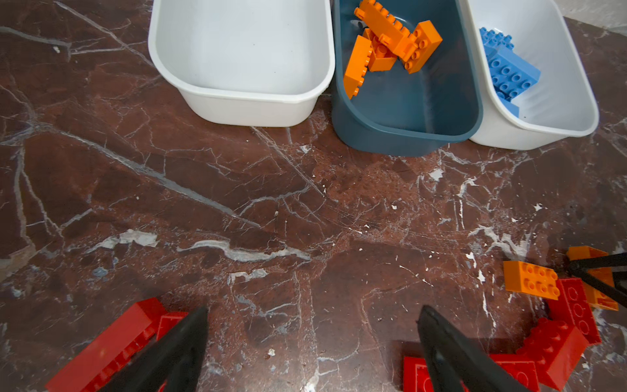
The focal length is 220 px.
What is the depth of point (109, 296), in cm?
18.7
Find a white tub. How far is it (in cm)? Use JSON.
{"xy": [245, 56], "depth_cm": 27.3}
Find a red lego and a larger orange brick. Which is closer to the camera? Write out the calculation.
Red lego: at (88, 372), depth ≈ 14.9 cm
Larger orange brick: at (532, 279), depth ≈ 24.9 cm
Depths: 14.9 < 24.9
Closer: red lego
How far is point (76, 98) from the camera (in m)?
0.225
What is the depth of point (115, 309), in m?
0.186
